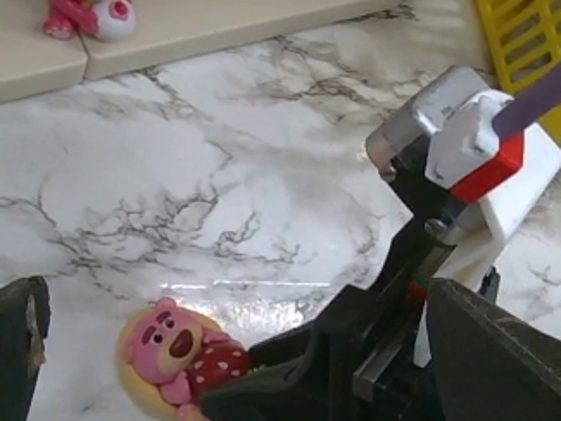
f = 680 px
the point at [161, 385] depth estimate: 32cm
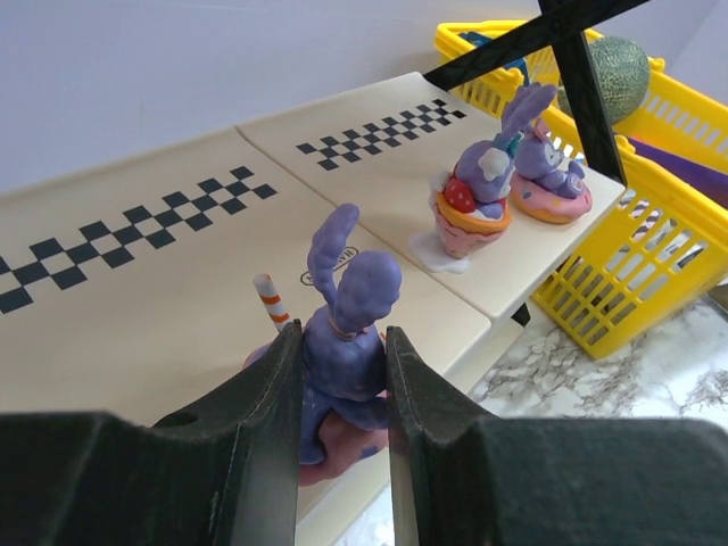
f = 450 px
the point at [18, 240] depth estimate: 22cm
